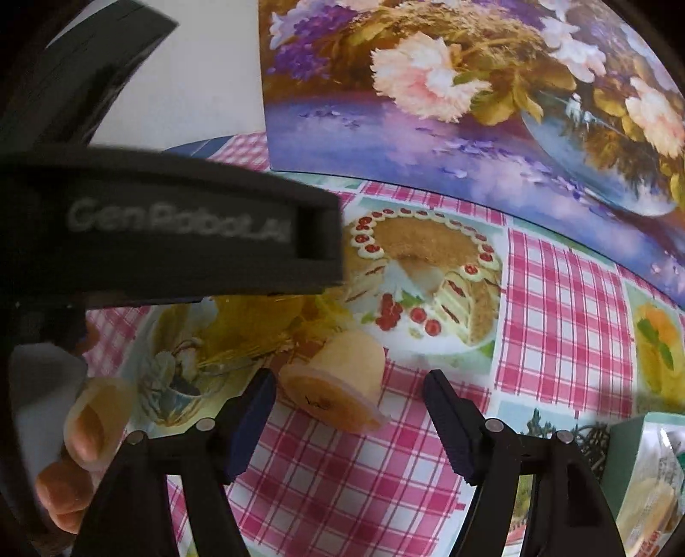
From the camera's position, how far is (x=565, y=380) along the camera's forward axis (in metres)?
0.11

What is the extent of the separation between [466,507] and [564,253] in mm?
190

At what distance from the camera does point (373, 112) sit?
0.556 feet

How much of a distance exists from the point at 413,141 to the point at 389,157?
0.082 ft

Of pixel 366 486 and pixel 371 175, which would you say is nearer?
pixel 366 486

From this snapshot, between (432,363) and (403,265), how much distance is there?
0.213ft

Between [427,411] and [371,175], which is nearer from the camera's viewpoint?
[427,411]

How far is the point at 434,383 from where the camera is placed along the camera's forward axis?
4.13 inches

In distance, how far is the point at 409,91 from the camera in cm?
14.5

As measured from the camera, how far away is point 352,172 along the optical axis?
8.47 inches

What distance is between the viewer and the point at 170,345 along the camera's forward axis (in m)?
0.16

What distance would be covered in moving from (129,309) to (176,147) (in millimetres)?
442

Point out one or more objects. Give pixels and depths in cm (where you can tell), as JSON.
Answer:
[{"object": "green box", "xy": [642, 471]}, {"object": "pale orange cup", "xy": [338, 386], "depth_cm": 10.0}]

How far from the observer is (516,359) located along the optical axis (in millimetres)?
122

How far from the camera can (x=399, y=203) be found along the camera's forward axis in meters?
0.19

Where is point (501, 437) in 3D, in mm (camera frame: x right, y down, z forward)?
(49, 43, 65)

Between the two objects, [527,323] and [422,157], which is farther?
[422,157]

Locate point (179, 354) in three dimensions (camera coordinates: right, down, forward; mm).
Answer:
(-115, 36, 151)
